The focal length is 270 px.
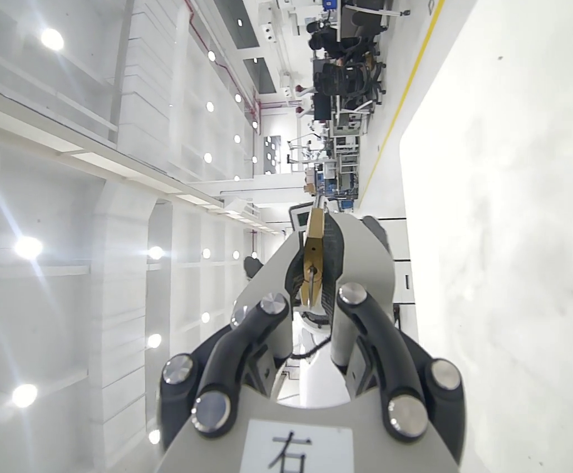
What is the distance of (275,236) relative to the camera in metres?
8.169

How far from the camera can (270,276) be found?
116 mm

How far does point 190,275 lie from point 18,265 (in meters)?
3.497

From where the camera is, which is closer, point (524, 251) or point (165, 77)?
point (524, 251)

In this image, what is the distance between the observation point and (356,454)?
0.061 m

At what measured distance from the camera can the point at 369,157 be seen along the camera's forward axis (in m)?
5.424

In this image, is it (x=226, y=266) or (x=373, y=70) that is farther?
(x=226, y=266)

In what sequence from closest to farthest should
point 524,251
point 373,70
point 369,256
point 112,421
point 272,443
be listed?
point 272,443 < point 369,256 < point 524,251 < point 112,421 < point 373,70

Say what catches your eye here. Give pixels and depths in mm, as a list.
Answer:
- brass lock (313, 252): 136 mm

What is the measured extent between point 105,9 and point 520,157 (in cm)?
602.6

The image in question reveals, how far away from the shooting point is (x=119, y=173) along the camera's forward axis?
3.738 m

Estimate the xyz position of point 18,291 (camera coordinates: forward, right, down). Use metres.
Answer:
(2.941, -3.063, 0.626)

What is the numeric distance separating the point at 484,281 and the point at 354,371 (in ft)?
1.143

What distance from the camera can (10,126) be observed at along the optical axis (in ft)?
7.642

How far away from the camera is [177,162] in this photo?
5502mm

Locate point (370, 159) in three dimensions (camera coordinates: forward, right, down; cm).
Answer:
(529.7, 168.5, -155.5)

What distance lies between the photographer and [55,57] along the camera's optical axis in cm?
323.0

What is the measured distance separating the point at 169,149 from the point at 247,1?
156.30 inches
